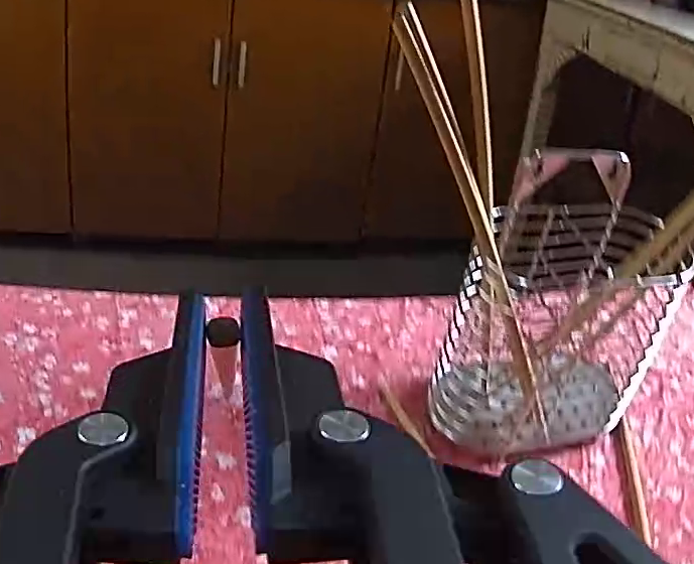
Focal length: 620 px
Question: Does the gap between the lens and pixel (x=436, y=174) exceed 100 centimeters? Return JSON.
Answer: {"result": true}

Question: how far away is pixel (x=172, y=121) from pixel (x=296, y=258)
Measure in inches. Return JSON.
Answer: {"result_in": 19.6}

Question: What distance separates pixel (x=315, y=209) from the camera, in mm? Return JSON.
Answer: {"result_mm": 1611}

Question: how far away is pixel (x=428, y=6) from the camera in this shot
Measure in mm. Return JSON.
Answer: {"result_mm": 1357}

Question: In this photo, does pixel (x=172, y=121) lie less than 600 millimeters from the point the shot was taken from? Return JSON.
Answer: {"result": false}

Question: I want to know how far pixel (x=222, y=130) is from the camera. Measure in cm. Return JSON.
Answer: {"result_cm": 141.9}

